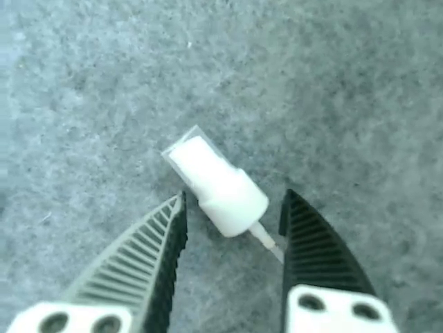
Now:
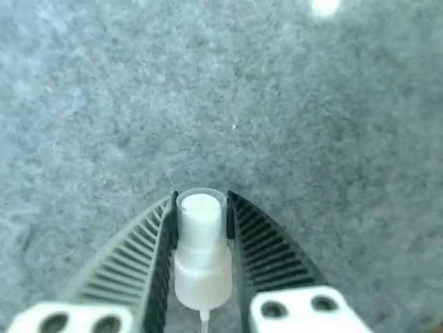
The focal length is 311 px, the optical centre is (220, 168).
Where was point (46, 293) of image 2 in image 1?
[31, 265]
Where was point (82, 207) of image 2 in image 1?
[50, 161]
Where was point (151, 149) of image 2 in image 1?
[109, 87]
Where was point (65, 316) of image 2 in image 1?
on the gripper
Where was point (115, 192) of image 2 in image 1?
[82, 140]
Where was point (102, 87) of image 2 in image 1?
[46, 27]
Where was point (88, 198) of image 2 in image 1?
[54, 151]
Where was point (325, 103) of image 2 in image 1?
[282, 7]
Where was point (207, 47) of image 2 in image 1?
out of view
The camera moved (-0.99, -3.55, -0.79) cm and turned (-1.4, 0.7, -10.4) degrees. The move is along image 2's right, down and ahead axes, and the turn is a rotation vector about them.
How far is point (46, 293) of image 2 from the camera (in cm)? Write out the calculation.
Match in image 1: (31, 265)
Lens distortion: small
Without the rotation = (31, 265) rotated by (1.4, -0.7, 10.4) degrees = (13, 221)
Parallax in y = 221 − 293 = -72 px
Pixels from centre = 221 − 168 = 53 px
Depth = (focal length × move down − pixels from centre × move ahead) ÷ parallax = (311 × (-3.55) − 53 × (-0.79)) ÷ (-72) = (-1104.05 − (-41.87)) ÷ (-72) = -1062.18 ÷ (-72) = 14.8 cm
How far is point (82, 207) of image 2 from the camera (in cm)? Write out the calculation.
Match in image 1: (50, 161)
Lens distortion: small
Without the rotation = (50, 161) rotated by (1.4, -0.7, 10.4) degrees = (49, 122)
Parallax in y = 122 − 207 = -85 px
Pixels from centre = 122 − 168 = -46 px
Depth = (focal length × move down − pixels from centre × move ahead) ÷ parallax = (311 × (-3.55) − (-46) × (-0.79)) ÷ (-85) = (-1104.05 − 36.34) ÷ (-85) = -1140.39 ÷ (-85) = 13.4 cm
